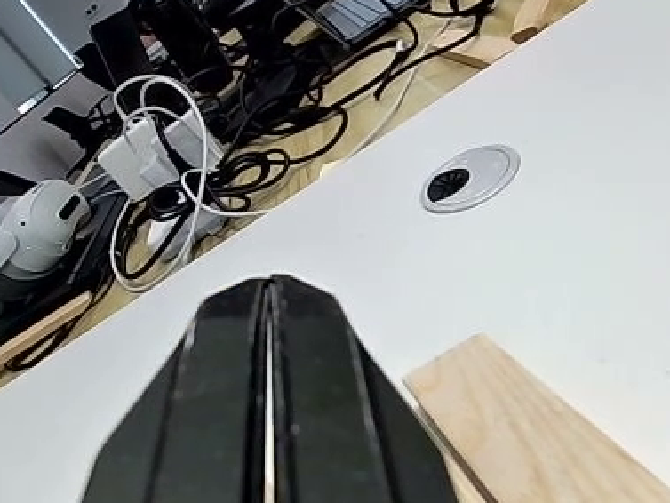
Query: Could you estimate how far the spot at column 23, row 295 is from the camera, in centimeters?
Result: 61 cm
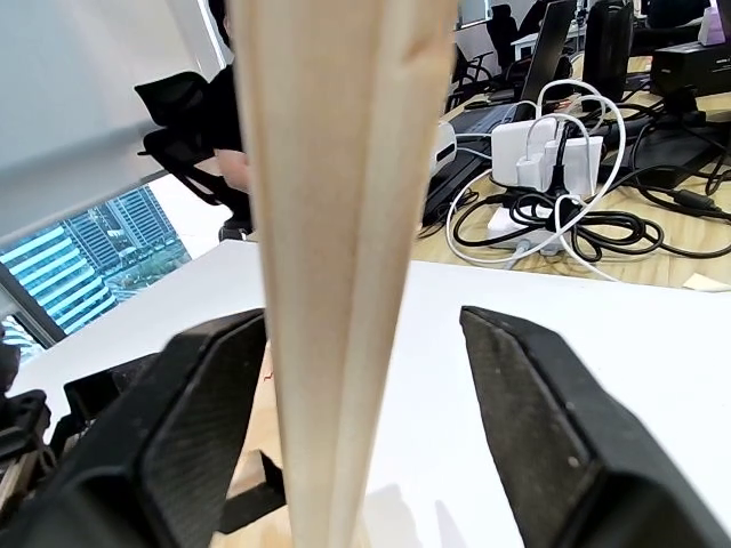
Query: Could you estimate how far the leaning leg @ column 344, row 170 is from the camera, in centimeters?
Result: 6 cm
